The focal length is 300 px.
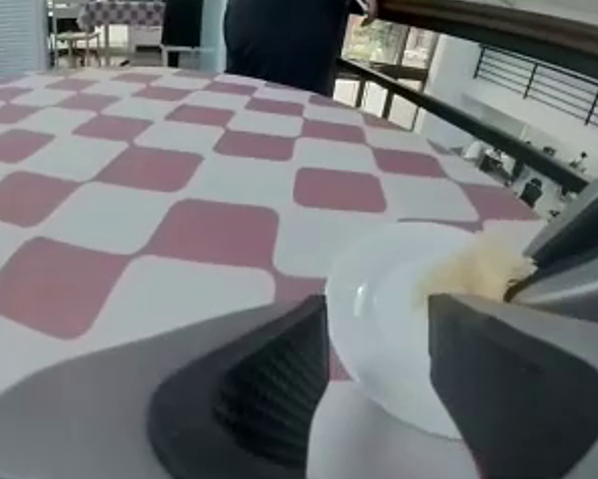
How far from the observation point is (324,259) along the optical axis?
215 millimetres

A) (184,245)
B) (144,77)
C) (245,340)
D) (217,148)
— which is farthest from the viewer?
(144,77)

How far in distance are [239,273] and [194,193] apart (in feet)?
0.316

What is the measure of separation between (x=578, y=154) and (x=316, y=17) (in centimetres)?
548.8

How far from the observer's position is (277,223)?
24.0 cm

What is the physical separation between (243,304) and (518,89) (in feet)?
20.876

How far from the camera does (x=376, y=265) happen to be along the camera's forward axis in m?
0.200

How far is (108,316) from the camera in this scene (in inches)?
6.70

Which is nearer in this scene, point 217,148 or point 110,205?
point 110,205

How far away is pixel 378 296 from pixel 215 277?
0.100 metres

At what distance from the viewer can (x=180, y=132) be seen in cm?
34.2

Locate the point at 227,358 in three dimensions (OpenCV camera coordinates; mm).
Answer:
(-19, 31, 82)

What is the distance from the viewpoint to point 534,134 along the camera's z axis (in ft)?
13.721

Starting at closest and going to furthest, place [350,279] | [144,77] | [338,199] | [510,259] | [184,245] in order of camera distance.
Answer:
1. [510,259]
2. [350,279]
3. [184,245]
4. [338,199]
5. [144,77]

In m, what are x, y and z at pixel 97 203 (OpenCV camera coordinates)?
(-0.162, -0.021, 0.237)

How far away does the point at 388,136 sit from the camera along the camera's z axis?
39.2cm

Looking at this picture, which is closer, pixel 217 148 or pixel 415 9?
pixel 217 148

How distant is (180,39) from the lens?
92.31 inches

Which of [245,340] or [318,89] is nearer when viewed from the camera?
[245,340]

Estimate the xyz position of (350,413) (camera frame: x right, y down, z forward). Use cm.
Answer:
(2.1, 8.3, 14.3)

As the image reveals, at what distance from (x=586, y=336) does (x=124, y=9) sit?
143.69 inches

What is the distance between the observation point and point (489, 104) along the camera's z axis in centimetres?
483.3

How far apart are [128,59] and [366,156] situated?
455.0cm
